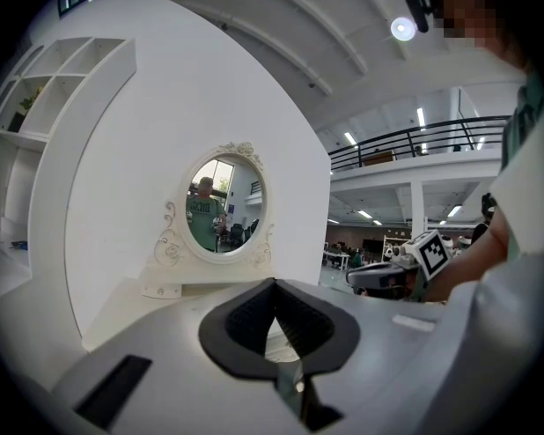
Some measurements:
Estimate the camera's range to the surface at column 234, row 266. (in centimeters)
72.6

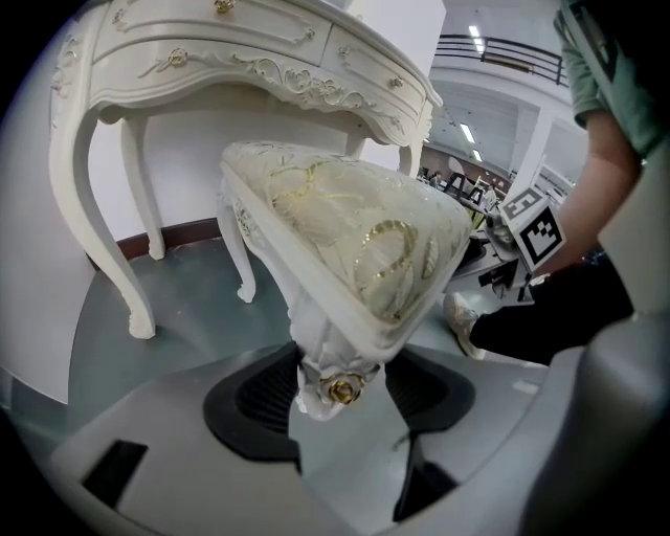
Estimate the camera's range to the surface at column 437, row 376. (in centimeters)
4.7

